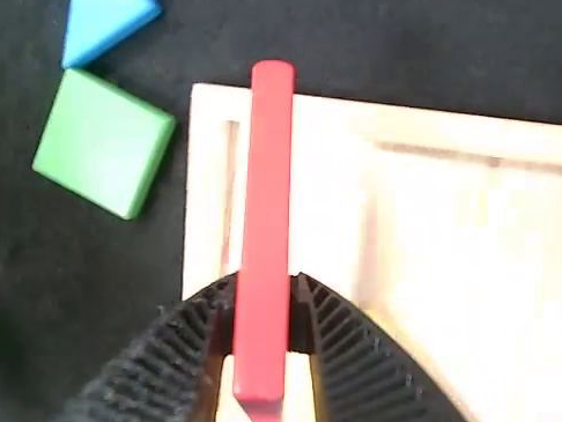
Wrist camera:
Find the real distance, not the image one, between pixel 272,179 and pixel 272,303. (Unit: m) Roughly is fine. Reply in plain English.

roughly 0.03 m

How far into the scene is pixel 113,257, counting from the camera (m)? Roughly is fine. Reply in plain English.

I'd estimate 0.18 m.

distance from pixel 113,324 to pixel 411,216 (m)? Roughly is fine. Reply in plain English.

~0.11 m

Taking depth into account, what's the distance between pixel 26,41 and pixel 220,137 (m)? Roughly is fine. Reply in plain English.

Approximately 0.07 m.

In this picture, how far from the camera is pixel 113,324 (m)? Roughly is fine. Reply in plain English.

I'd say 0.19 m.

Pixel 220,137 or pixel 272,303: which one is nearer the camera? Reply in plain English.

The closer one is pixel 272,303.

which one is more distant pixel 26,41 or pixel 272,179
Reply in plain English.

Pixel 26,41 is deeper.

